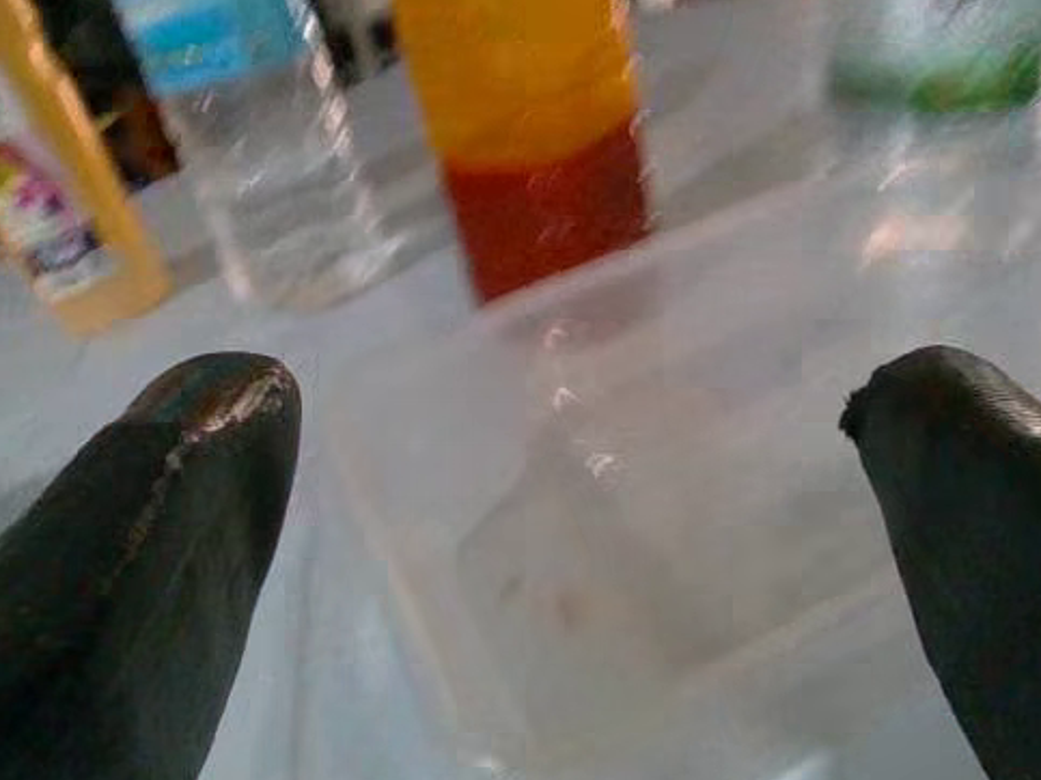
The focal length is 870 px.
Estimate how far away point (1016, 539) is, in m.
0.071
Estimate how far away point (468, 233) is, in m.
0.259
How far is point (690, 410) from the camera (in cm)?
21.8
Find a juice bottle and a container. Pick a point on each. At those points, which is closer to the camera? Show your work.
Juice bottle: at (514, 50), depth ≈ 23.0 cm
Container: at (632, 546), depth ≈ 18.3 cm
Comparison: 18.3 < 23.0
Closer to the camera: container
